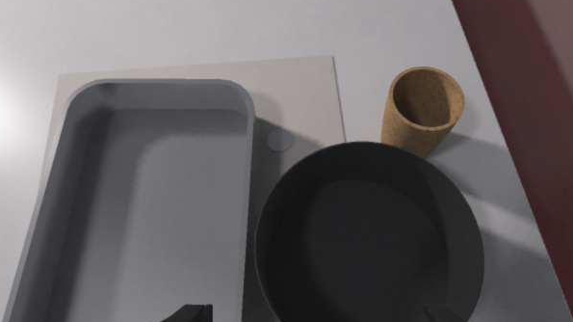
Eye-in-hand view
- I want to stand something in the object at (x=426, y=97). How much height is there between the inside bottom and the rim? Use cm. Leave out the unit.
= 8
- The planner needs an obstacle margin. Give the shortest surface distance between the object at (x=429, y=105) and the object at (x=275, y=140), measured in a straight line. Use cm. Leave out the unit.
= 8
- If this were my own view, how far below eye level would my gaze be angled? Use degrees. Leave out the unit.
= 65
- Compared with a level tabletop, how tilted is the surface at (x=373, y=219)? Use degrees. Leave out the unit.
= 0
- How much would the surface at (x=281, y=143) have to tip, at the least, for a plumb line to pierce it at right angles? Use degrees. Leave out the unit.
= 0
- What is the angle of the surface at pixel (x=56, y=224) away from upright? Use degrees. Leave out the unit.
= 0
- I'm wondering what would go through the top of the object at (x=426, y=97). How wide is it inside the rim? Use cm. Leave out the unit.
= 6
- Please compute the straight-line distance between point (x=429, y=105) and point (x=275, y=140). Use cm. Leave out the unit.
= 15
